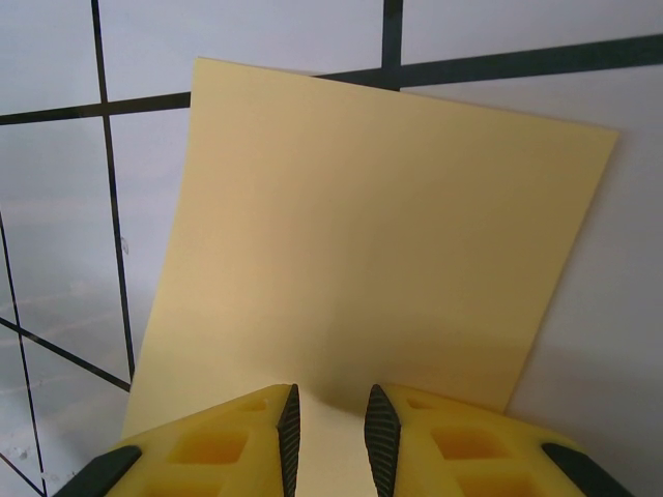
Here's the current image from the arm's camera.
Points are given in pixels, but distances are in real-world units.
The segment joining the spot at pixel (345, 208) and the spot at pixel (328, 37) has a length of 3.5cm.
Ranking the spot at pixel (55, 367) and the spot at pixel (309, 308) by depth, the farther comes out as the spot at pixel (55, 367).
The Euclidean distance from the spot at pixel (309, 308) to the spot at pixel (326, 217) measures 2.3cm.
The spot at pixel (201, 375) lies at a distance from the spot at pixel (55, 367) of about 10.8cm.
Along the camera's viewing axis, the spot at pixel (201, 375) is 12.6cm out.
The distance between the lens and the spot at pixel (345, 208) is 8.8cm.
